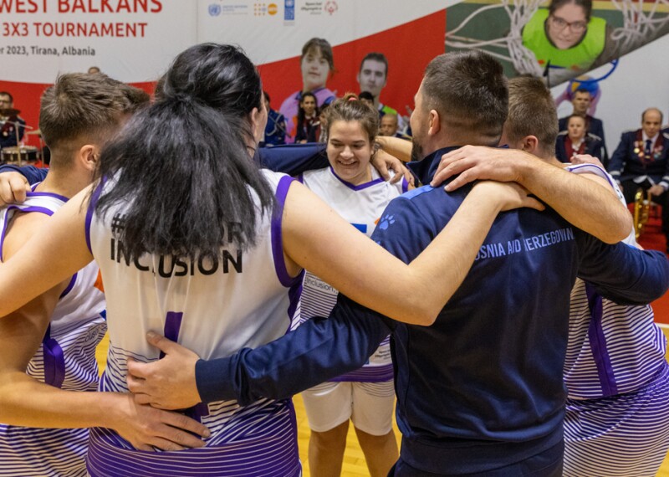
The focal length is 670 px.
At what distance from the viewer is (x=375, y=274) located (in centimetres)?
125

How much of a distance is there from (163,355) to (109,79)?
36.2 inches

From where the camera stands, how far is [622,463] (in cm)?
212

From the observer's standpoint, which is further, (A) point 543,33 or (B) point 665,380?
(A) point 543,33

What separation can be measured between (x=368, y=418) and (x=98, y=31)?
409 inches

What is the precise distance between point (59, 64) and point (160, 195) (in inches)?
466

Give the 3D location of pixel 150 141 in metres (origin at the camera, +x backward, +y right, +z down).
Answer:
(-1.25, -0.34, -0.18)

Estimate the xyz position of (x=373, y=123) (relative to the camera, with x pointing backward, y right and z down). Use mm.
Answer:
(-3309, 193, -570)

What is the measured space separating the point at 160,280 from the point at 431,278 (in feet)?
1.70

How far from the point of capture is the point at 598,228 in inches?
60.6

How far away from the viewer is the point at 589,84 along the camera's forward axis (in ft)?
30.6

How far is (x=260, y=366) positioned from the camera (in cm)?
130

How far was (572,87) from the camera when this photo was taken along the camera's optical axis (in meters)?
9.40

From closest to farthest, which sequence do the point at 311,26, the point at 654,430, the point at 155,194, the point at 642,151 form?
the point at 155,194
the point at 654,430
the point at 642,151
the point at 311,26

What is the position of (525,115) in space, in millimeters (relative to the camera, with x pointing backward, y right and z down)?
(-2125, 608, -390)

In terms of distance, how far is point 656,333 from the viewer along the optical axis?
84.0 inches

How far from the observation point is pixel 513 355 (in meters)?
1.54

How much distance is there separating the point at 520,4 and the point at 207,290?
9.45 meters

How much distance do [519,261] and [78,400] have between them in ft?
3.27

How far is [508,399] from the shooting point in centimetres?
154

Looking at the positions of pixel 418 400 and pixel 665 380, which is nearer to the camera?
pixel 418 400

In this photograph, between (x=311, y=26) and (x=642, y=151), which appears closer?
(x=642, y=151)

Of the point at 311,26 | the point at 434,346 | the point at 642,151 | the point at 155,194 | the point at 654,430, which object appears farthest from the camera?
the point at 311,26
